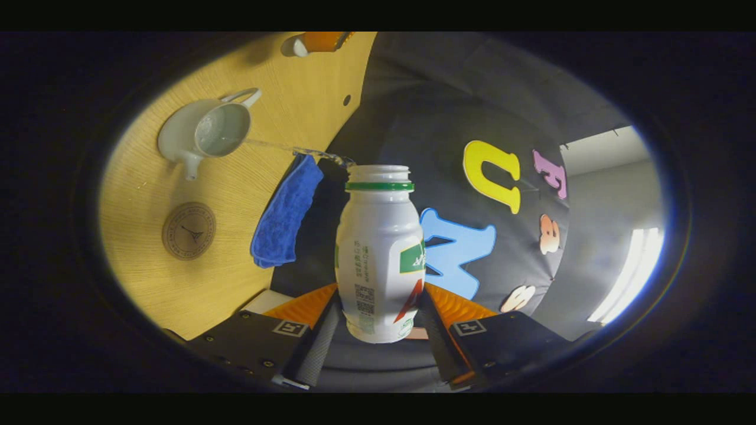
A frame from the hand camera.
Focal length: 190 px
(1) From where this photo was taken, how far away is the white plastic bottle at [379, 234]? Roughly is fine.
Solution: approx. 10 cm
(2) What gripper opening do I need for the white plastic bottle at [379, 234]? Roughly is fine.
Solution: approx. 5 cm
